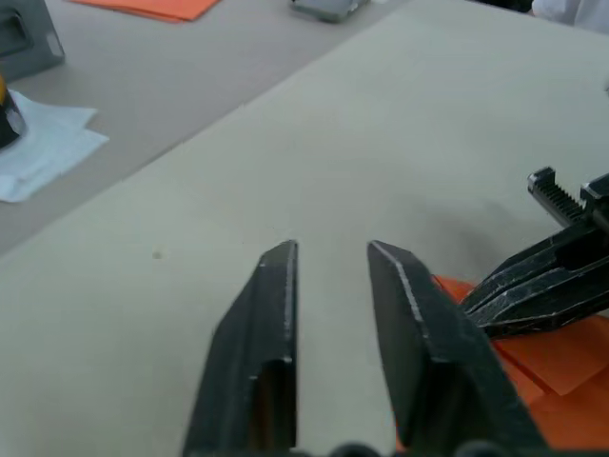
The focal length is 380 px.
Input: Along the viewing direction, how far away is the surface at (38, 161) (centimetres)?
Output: 21.8 cm
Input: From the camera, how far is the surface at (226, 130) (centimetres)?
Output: 25.1 cm
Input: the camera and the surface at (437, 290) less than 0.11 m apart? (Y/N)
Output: Y
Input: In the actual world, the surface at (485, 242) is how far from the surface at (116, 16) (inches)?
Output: 16.7 in
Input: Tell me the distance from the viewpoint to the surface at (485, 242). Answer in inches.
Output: 7.1 in
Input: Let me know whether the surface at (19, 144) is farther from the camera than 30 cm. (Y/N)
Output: N
